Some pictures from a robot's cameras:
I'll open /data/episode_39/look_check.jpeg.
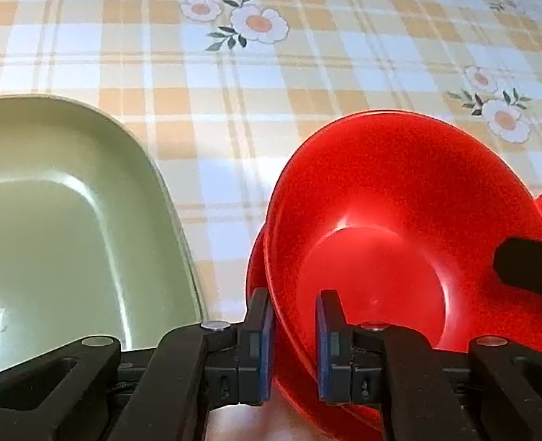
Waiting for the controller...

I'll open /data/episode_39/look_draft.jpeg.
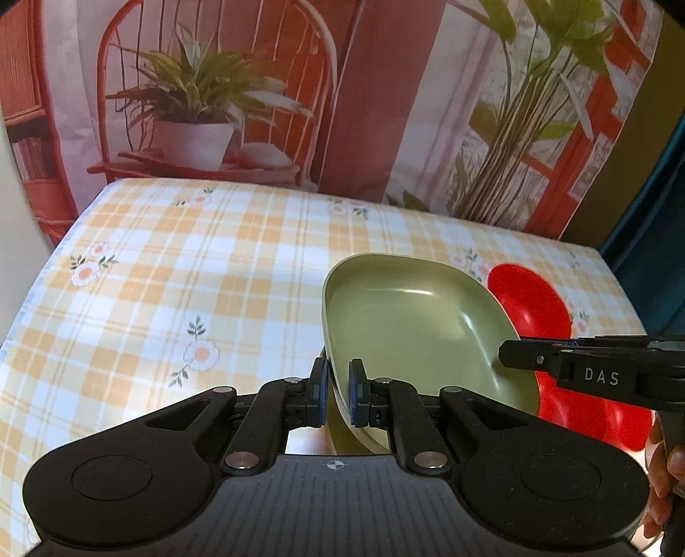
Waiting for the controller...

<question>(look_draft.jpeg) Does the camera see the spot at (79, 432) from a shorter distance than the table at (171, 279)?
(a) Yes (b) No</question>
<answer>(a) Yes</answer>
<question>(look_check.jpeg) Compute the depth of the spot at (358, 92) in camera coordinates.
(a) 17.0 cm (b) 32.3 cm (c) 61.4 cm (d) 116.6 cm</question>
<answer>(b) 32.3 cm</answer>
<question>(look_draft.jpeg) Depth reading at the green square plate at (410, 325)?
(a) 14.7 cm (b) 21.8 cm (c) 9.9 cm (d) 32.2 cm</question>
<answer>(b) 21.8 cm</answer>
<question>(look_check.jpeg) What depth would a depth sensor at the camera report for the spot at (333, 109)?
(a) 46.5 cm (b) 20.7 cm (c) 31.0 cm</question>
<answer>(c) 31.0 cm</answer>
